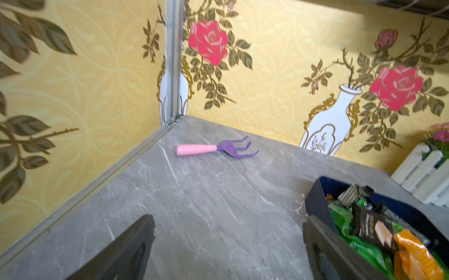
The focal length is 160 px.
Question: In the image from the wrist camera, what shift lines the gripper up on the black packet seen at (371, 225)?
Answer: 0.216 m to the right, 0.127 m down

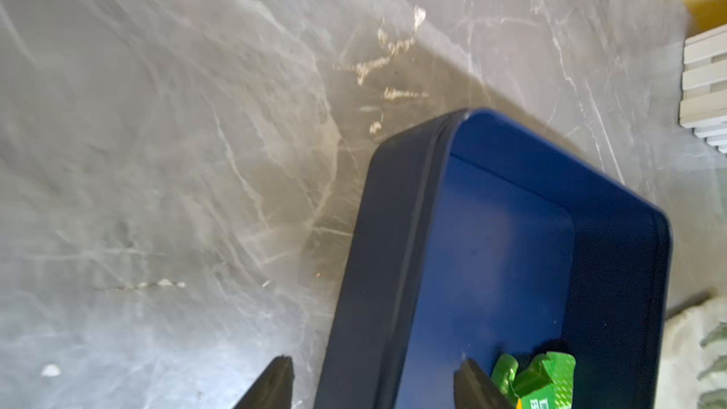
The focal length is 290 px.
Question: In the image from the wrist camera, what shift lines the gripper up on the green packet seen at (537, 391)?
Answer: 0.105 m to the right, 0.088 m down

